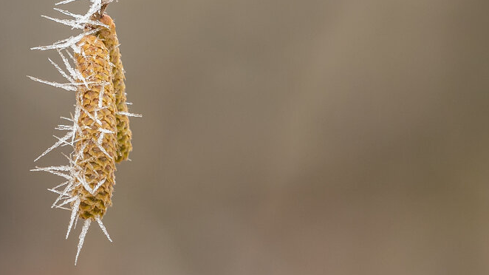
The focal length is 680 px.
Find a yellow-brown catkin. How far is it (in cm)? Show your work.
Location: (92, 126)
Edges: (94, 34), (94, 216)
Span in the image = 216 − 34 = 182 px
Real span ≈ 2.0 cm
Depth = focal length × real span / span in the image = 680 × 2.0 / 182 = 7.5 cm
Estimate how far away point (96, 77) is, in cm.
7.7
